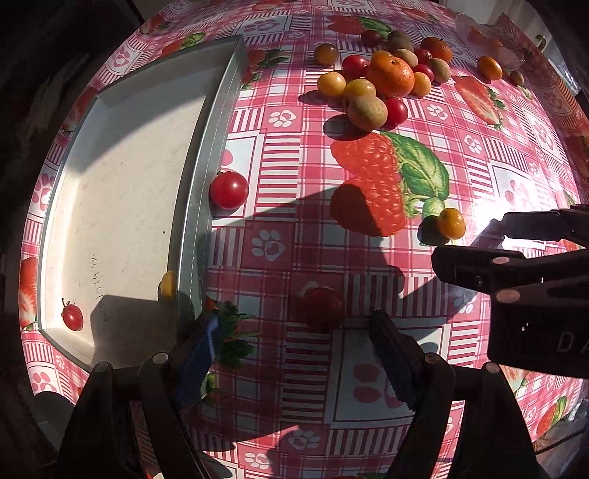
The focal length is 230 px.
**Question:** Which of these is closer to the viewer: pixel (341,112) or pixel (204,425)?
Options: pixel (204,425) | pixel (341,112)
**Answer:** pixel (204,425)

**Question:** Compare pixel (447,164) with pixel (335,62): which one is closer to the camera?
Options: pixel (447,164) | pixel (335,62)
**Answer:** pixel (447,164)

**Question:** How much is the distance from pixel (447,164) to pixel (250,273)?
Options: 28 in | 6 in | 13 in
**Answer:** 6 in

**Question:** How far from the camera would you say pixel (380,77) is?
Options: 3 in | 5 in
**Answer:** 5 in

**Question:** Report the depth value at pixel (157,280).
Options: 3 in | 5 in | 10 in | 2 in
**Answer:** 5 in

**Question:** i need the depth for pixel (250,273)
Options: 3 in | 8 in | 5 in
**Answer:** 5 in

